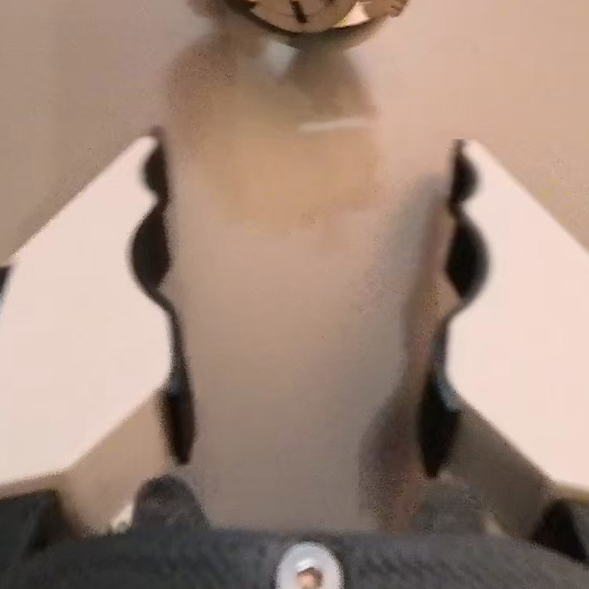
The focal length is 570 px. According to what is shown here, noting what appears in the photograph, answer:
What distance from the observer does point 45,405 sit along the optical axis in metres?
0.074

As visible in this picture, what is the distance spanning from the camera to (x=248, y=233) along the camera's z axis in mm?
150

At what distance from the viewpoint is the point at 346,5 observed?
0.388 ft

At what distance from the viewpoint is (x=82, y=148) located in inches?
5.84

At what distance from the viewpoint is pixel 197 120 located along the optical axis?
15.2 centimetres

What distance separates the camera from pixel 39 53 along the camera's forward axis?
0.490 ft

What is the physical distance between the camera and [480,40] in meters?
0.162

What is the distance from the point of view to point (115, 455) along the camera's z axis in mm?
71
